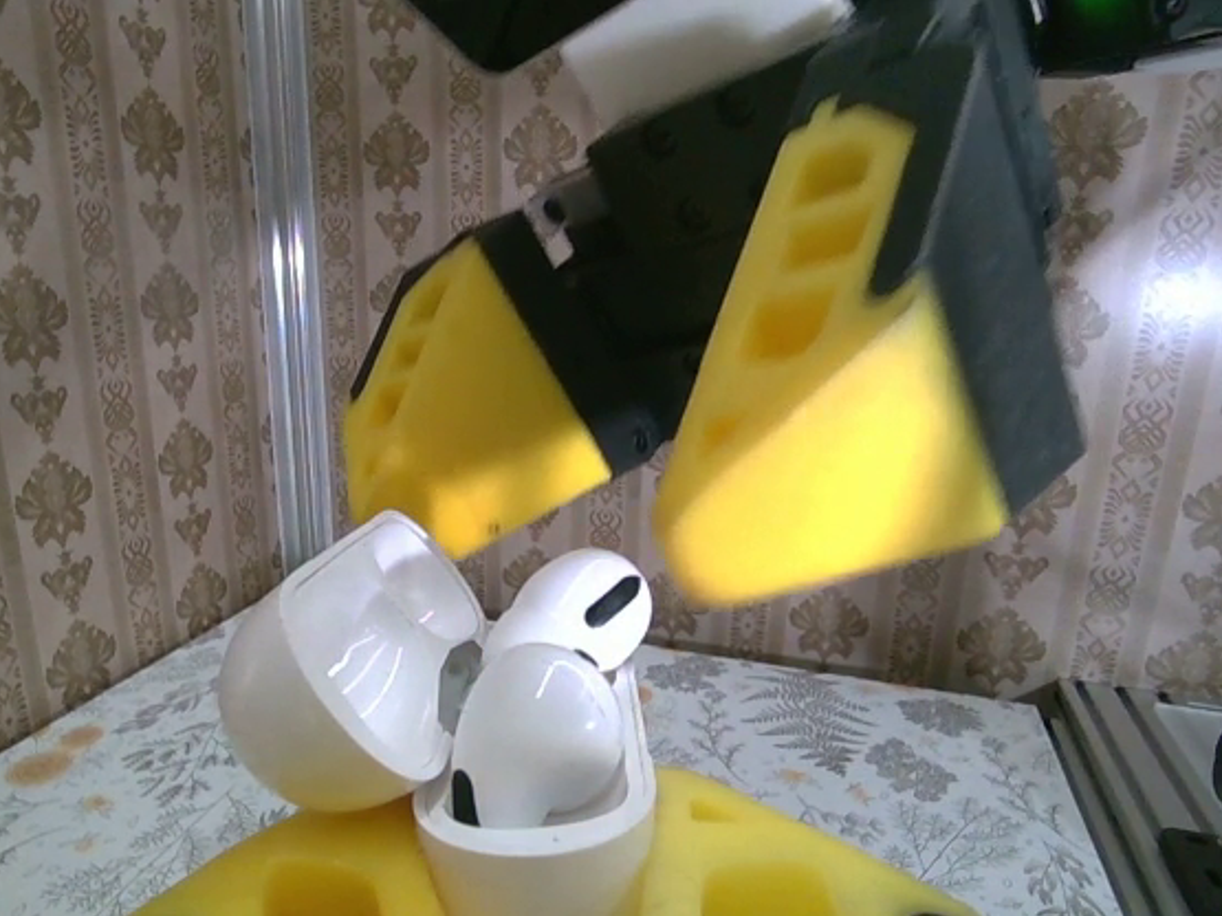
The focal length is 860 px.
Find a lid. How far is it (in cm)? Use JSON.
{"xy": [340, 666], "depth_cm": 7.6}
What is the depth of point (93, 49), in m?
0.63
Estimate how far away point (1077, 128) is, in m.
0.62
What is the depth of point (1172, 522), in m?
0.66
